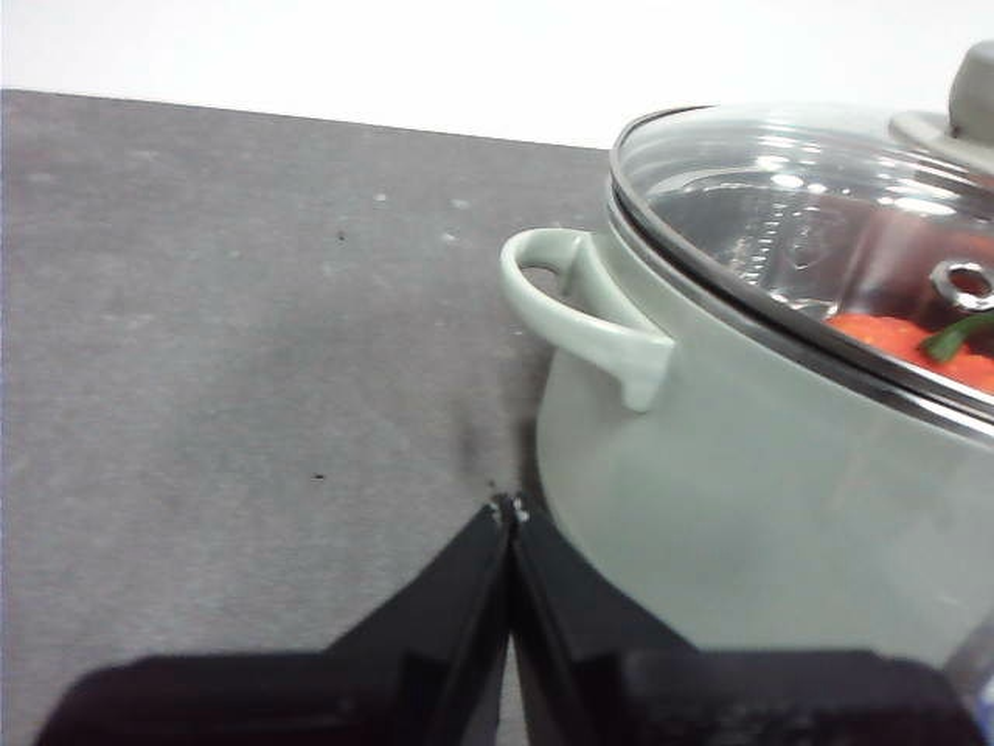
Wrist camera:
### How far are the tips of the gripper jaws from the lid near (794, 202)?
From the fingertips, the distance to the lid near (794, 202) comes to 255 millimeters.

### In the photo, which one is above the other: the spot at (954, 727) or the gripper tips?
In the photo, the gripper tips are above the spot at (954, 727).

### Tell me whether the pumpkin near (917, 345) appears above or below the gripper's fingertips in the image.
In the image, the pumpkin near (917, 345) is above the gripper's fingertips.

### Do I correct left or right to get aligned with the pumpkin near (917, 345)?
The pumpkin near (917, 345) is positioned to the gripper's right.

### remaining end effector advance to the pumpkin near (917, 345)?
Looking down the gripper's axis, the fingertips are behind the pumpkin near (917, 345) by 148 millimeters.

